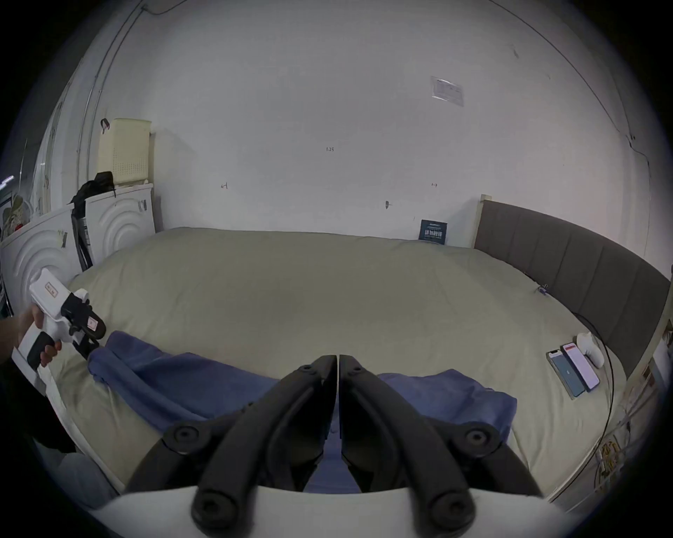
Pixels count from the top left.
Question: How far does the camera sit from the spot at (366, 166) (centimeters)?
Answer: The camera is 97.1 cm from the spot at (366, 166).

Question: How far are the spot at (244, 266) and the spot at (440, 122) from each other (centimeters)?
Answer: Roughly 124.0 cm in a straight line.

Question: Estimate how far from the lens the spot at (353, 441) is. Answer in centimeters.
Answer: Looks like 7.2 cm.

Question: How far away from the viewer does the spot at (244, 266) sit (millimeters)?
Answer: About 575 mm from the camera.

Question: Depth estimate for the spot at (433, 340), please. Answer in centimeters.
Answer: 32.9 cm from the camera.

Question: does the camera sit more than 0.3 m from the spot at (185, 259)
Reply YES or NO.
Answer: YES

